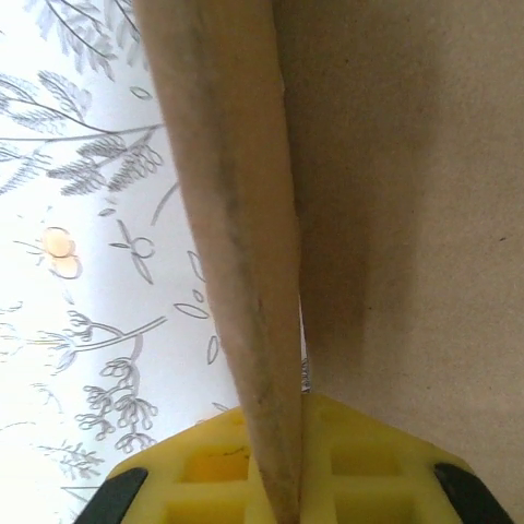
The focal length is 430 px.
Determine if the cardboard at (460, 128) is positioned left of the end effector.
no
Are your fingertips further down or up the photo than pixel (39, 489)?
up
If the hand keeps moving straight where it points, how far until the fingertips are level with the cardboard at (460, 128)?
1.4 in
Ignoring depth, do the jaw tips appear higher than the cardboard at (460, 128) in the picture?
no
